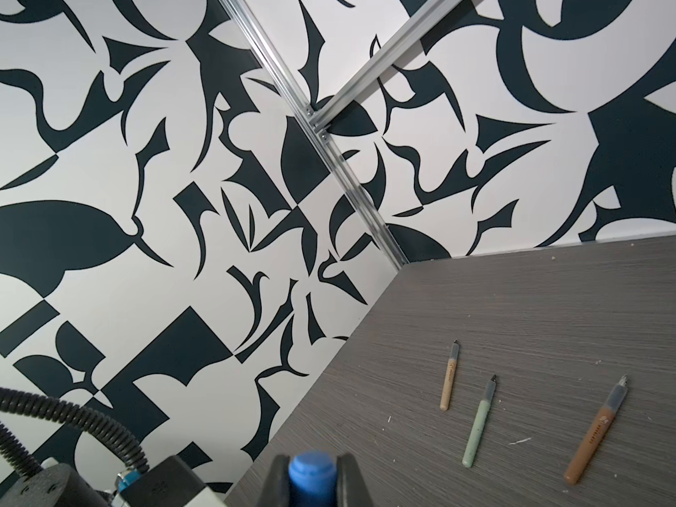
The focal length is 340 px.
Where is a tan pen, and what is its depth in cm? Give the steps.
Location: (607, 413)
Endpoints: (568, 483), (626, 377)
Span in pixels = √((626 - 568)² + (483 - 377)²) = 121 px
Actual span ≈ 12.1 cm
Distance = focal length · actual span / span in pixels = 340 · 12.1 / 121 = 34.0 cm
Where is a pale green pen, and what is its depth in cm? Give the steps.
Location: (490, 390)
Endpoints: (465, 467), (494, 375)
Span in pixels = √((494 - 465)² + (467 - 375)²) = 96 px
Actual span ≈ 12.0 cm
Distance = focal length · actual span / span in pixels = 340 · 12.0 / 96 = 42.5 cm
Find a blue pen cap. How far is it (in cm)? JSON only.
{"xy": [312, 472], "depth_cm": 8.0}
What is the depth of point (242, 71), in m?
0.758
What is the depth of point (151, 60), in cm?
67.0
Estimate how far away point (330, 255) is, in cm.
84.8
